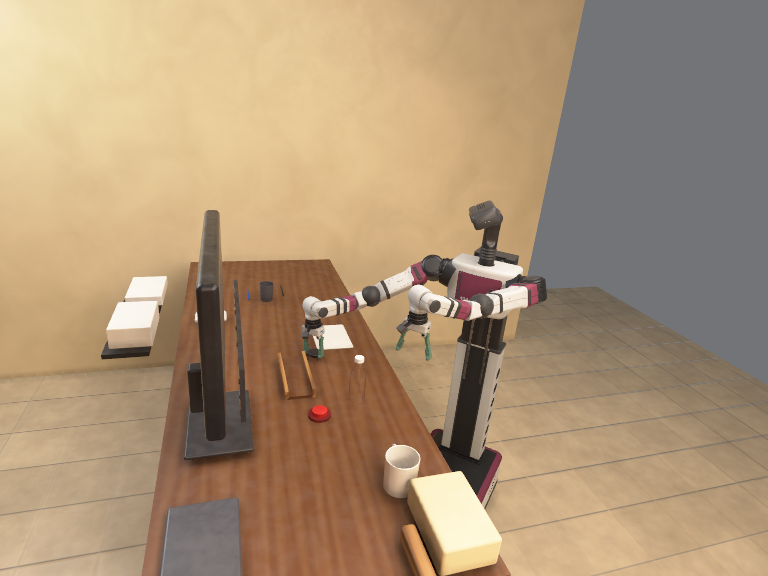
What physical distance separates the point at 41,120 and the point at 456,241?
8.794 ft

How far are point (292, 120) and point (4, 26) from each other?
148.3 centimetres

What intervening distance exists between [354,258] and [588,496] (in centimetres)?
206.3

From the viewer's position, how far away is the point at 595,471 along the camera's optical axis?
9.209 ft

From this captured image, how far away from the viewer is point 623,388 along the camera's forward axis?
12.006 feet

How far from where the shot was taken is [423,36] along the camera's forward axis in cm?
307.0

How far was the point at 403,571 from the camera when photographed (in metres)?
1.19

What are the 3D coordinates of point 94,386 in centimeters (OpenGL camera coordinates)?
(-185.1, -63.0, -314.3)

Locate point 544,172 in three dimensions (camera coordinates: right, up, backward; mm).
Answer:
(1208, 870, -3701)

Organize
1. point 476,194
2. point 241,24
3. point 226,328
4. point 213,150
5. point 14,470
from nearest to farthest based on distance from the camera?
point 226,328 < point 14,470 < point 241,24 < point 213,150 < point 476,194

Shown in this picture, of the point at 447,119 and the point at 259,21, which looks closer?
the point at 259,21

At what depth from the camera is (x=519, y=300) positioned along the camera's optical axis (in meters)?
1.80

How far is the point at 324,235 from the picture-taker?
3.39m

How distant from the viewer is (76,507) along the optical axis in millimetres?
2288

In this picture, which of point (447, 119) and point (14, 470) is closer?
point (14, 470)

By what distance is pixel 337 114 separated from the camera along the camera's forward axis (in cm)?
310.2

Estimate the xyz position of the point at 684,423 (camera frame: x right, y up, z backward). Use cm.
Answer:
(202.6, -91.3, -331.3)

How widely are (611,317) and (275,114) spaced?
3717 mm

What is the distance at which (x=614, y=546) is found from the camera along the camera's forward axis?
234.0cm

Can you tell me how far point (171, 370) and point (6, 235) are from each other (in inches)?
49.27

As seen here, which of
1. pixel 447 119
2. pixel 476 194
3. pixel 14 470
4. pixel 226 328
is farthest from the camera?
pixel 476 194

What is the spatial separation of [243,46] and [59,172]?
4.148ft

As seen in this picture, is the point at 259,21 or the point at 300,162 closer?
the point at 259,21
